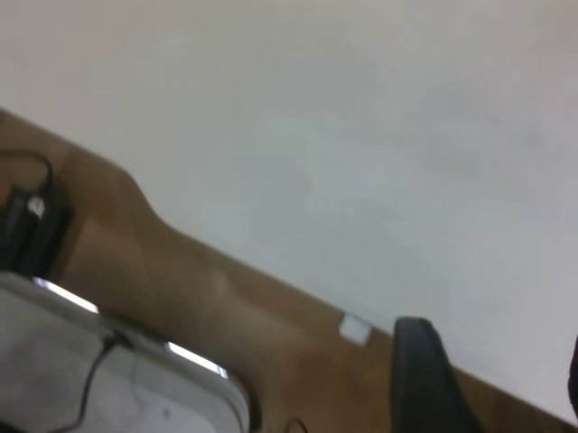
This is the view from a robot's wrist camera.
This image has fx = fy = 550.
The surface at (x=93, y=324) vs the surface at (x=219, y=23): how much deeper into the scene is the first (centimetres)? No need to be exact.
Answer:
51
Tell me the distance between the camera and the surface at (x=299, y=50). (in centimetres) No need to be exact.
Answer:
44
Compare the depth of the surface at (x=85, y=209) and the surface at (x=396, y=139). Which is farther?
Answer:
surface at (x=85, y=209)
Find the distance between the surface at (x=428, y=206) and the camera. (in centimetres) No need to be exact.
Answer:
42
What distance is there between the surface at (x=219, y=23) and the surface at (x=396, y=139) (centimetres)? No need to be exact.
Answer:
17
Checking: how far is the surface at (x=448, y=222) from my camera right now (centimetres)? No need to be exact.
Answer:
42
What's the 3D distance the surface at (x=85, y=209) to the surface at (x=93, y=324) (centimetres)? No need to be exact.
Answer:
22
